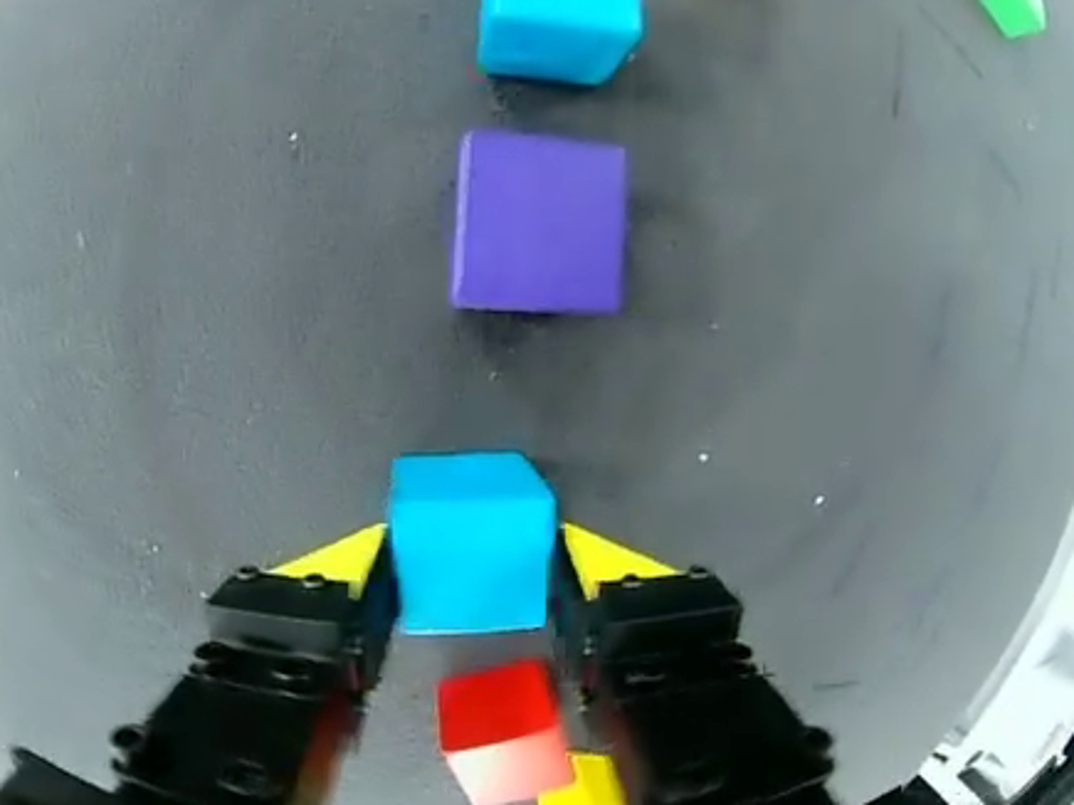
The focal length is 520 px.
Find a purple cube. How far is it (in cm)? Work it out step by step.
Location: (539, 206)
Edge pixels: (535, 311), (546, 136)
Apparent size = sqrt((546 - 535)^2 + (311 - 136)^2) = 175 px
Physical size: about 3.0 cm
Distance from the camera = focal length * physical size / apparent size = 520 * 3.0 / 175 = 8.9 cm
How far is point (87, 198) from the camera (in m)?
0.10
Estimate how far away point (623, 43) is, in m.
0.09
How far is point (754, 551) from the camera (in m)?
0.13
